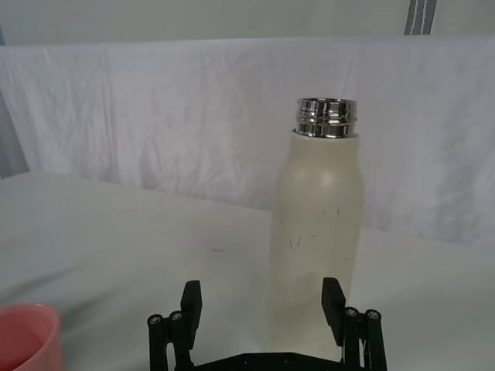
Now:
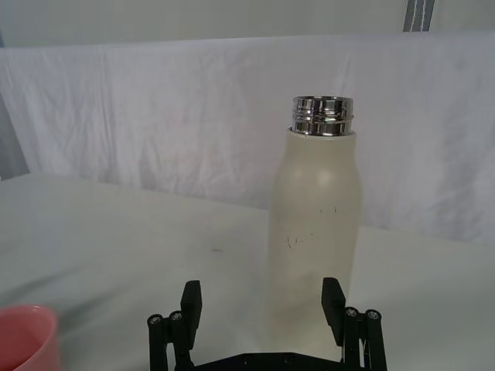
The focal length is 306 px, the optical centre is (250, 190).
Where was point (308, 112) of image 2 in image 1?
[312, 114]
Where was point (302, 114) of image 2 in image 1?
[306, 116]
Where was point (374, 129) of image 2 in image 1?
[375, 131]
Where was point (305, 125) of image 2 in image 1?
[308, 127]
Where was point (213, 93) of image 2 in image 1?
[214, 93]
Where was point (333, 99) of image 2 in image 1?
[337, 101]
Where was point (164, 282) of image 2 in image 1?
[164, 282]
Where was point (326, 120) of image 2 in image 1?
[329, 122]
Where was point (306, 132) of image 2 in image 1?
[310, 134]
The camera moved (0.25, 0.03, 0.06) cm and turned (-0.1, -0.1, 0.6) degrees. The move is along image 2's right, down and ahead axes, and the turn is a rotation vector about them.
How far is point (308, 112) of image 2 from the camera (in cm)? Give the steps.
In image 1: (312, 114)
Lens distortion: small
Corrected for the turn = (312, 114) rotated by (0.1, 0.1, -0.6) degrees = (312, 113)
Disparity in x = 312 - 308 = 4 px, too small to triangulate
Estimated depth ≈ 18.2 cm
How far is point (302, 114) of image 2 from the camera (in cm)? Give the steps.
In image 1: (306, 116)
Lens distortion: small
Corrected for the turn = (306, 116) rotated by (0.1, 0.1, -0.6) degrees = (306, 115)
Disparity in x = 306 - 302 = 4 px, too small to triangulate
Estimated depth ≈ 18.4 cm
